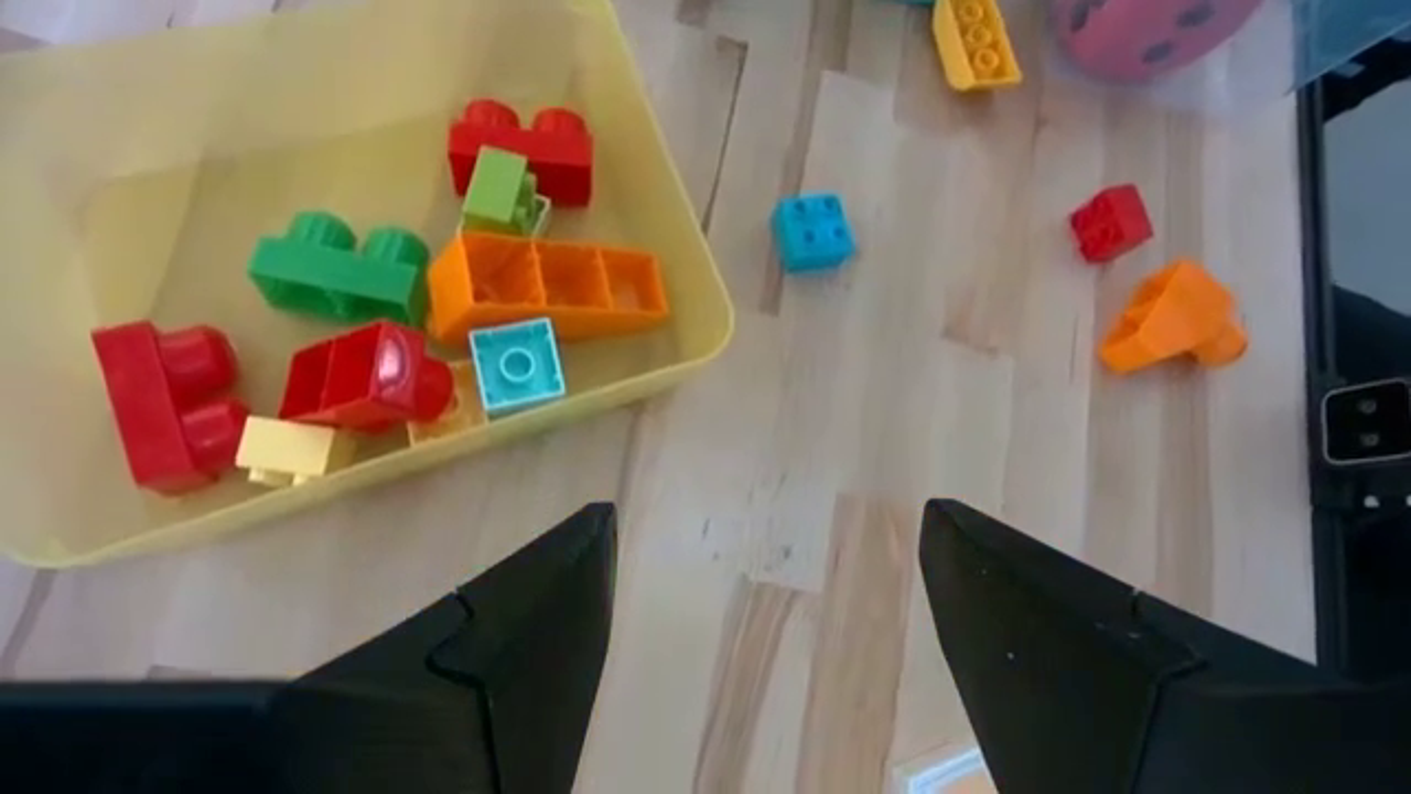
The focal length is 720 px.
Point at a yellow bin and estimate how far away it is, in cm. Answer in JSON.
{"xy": [184, 133], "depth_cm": 31.4}
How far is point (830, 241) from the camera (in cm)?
35.4
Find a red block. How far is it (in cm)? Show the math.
Location: (168, 371)
Edge pixels: (159, 334), (203, 485)
Span in pixels = √((203 − 159)² + (485 − 334)²) = 157 px
Physical span ≈ 6.2 cm
Distance from the camera = focal length × physical span ÷ span in pixels = 720 × 6.2 ÷ 157 = 28.4 cm
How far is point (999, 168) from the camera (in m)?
0.411
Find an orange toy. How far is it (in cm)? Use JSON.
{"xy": [1178, 320], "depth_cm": 37.2}
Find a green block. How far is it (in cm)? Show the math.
Location: (320, 279)
Edge pixels: (256, 251), (425, 286)
Span in pixels = √((425 − 256)² + (286 − 251)²) = 173 px
Physical span ≈ 6.7 cm
Distance from the camera = focal length × physical span ÷ span in pixels = 720 × 6.7 ÷ 173 = 27.9 cm
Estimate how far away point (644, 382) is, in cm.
29.6
